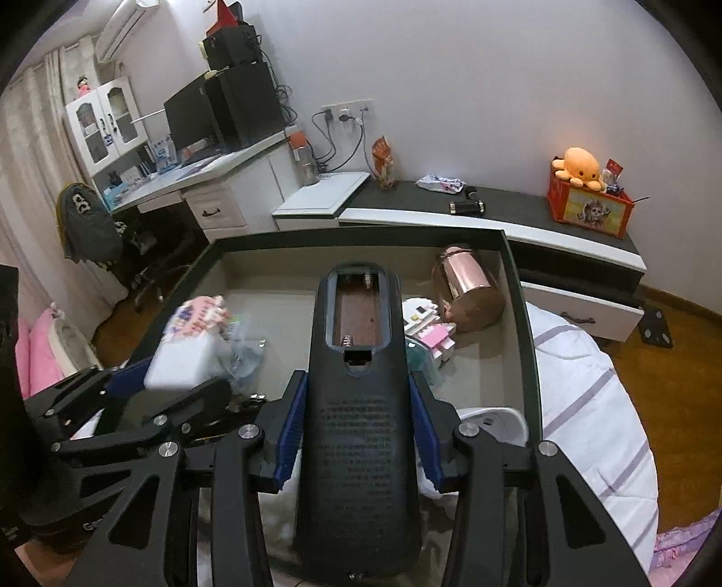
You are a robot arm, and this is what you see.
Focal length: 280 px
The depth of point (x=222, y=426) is 0.153 m.
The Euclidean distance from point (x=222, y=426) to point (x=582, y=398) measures 0.243 m.
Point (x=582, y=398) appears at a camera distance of 0.137 m.
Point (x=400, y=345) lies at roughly 0.126 m from the camera.
